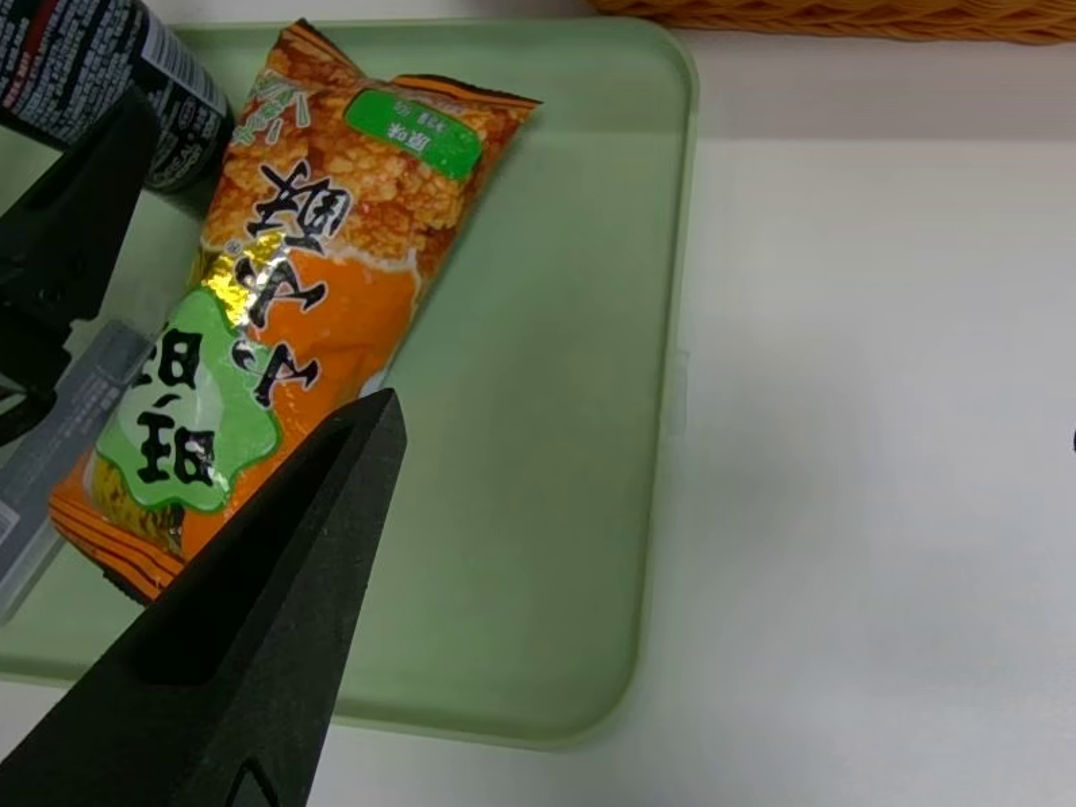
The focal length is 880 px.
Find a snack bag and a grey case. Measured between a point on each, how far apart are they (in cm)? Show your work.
Snack bag: pixel (289, 304), depth ≈ 27.8 cm
Grey case: pixel (26, 484), depth ≈ 32.7 cm
Gap across the image ≈ 13.4 cm
Depth gap = 32.7 − 27.8 = 4.9 cm
Distance = √(gap across the image² + depth gap²) = √(13.4² + 4.9²) = 14.3 cm
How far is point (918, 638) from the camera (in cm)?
28.5
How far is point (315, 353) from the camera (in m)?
0.285
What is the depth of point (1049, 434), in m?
0.292
